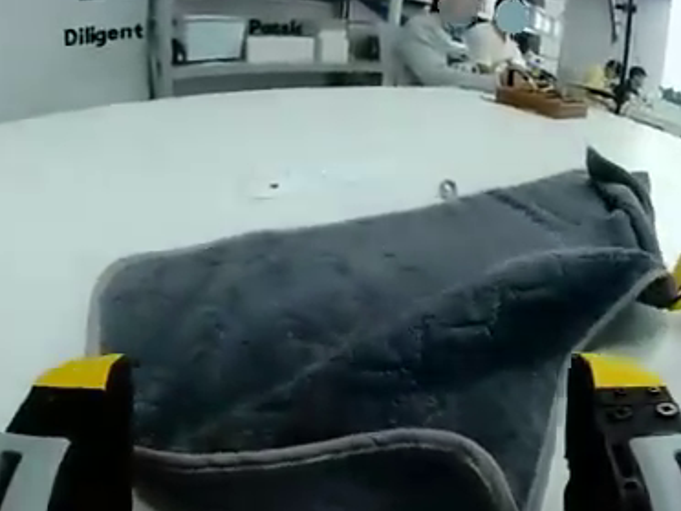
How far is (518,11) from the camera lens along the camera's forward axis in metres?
1.908

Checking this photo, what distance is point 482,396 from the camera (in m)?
0.186

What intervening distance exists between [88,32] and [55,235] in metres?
2.300

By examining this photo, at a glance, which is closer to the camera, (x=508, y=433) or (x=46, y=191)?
(x=508, y=433)

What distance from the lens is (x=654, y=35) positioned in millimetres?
3435

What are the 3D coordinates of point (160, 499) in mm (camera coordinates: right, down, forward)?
(-69, 99, 118)

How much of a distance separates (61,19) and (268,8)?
1.462 meters

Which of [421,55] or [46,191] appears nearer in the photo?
[46,191]

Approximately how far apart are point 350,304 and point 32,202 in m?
0.359

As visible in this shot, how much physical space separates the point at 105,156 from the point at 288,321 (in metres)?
0.404

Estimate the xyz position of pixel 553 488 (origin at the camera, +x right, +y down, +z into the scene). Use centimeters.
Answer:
(9.9, 11.7, 14.1)

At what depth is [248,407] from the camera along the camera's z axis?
0.173 m

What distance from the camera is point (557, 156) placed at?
63.3cm

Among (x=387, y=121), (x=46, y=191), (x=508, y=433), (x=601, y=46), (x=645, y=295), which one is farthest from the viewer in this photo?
(x=601, y=46)

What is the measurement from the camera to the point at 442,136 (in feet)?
2.145

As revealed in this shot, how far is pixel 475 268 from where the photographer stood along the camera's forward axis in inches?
11.61

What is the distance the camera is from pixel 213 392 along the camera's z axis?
0.580 ft

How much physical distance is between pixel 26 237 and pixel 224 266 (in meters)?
0.204

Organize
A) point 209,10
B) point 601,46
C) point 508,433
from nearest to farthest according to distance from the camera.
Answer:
1. point 508,433
2. point 209,10
3. point 601,46

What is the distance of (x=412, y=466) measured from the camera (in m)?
0.151

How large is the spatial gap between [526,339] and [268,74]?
2661mm

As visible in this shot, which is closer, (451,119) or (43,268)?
(43,268)

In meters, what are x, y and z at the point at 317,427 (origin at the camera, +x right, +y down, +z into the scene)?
(-0.010, 0.080, 0.166)
